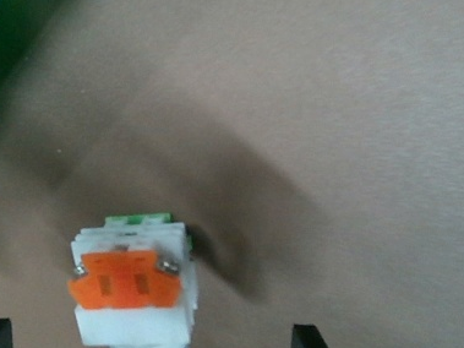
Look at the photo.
What's the distance from my viewpoint to the orange block? Round it.
=> 15 centimeters
Quick question, how long is the orange block? Round it.
=> 3 centimeters
